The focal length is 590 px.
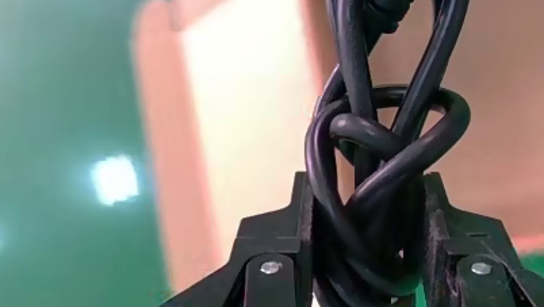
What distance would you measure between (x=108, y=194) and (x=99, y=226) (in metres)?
0.039

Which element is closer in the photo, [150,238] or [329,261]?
[329,261]

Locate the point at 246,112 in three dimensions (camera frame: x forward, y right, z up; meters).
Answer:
(0.496, -0.019, 0.033)

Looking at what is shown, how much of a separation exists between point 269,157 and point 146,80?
0.540 ft

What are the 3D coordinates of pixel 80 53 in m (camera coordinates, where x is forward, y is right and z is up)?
(0.679, -0.208, 0.109)

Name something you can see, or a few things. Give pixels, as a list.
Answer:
- cord (382, 183)

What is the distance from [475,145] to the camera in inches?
16.02

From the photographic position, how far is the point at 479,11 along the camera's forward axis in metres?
0.407

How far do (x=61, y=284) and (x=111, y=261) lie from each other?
83 mm

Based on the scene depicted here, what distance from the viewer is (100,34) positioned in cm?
66.3

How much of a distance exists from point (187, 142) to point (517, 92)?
0.953 feet

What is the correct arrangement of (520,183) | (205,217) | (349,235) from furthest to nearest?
(205,217) > (520,183) > (349,235)

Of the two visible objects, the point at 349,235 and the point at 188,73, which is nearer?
the point at 349,235

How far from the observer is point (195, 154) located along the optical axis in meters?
0.542

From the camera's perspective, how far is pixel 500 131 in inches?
15.66

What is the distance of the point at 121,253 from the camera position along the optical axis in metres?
0.647

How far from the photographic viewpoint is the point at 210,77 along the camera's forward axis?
0.530 meters

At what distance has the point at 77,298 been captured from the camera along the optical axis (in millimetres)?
683
